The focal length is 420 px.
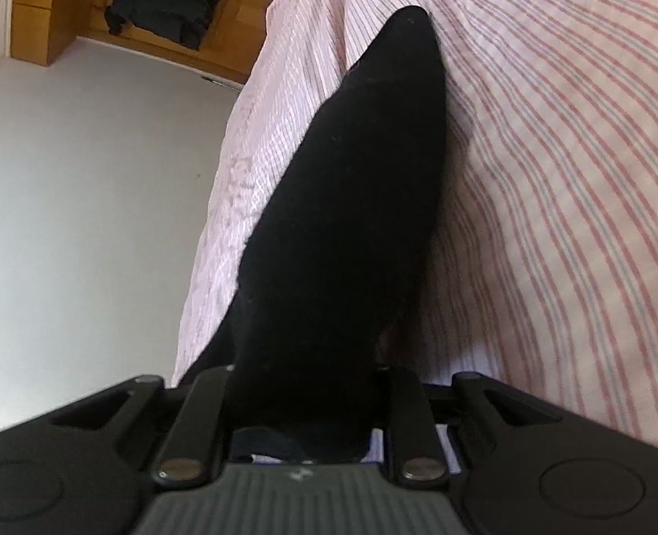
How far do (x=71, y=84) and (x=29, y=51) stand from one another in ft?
1.81

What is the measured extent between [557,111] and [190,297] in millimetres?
1107

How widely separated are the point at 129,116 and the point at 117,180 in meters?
0.67

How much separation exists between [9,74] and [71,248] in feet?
6.15

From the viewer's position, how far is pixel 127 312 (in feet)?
6.69

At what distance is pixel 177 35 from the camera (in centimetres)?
282.1

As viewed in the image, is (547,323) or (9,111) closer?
(547,323)

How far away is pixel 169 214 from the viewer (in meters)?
2.48

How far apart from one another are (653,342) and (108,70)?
12.498ft

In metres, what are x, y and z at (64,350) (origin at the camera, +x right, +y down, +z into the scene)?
(-1.321, 0.432, 1.756)

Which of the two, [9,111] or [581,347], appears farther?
[9,111]

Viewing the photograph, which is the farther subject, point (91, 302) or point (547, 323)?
point (91, 302)

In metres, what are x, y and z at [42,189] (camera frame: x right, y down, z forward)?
(-1.777, -0.482, 2.112)

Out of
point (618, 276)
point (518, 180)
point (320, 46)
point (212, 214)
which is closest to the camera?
point (618, 276)

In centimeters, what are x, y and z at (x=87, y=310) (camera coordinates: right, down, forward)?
(-127.1, 23.5, 192.6)

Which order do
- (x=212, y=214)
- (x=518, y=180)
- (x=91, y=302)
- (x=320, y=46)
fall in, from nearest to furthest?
1. (x=518, y=180)
2. (x=320, y=46)
3. (x=212, y=214)
4. (x=91, y=302)

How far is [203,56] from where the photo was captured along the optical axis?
10.657ft

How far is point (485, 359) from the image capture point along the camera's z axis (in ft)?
0.49

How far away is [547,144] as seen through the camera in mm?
140

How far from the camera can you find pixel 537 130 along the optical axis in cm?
14.6

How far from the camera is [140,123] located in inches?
108.82

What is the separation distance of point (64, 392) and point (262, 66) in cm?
171.4

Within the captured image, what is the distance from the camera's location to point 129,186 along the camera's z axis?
2.43 metres
